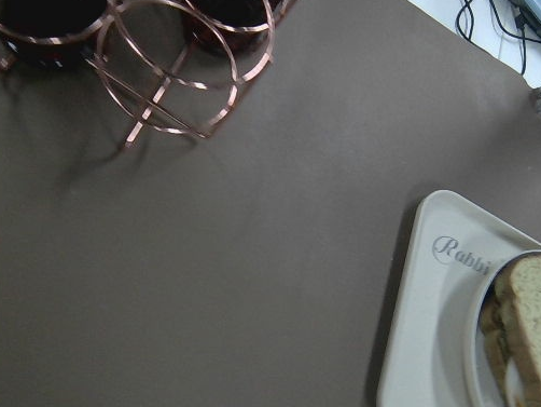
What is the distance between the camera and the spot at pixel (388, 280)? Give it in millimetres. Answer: It's 415mm away.
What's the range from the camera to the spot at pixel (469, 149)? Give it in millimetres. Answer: It's 492mm away.
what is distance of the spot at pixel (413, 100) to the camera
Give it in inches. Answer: 18.6in.
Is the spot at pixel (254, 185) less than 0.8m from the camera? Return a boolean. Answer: true
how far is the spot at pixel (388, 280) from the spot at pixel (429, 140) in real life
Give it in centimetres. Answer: I get 14.3cm.
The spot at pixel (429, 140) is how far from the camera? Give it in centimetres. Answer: Somewhere near 47.1cm.
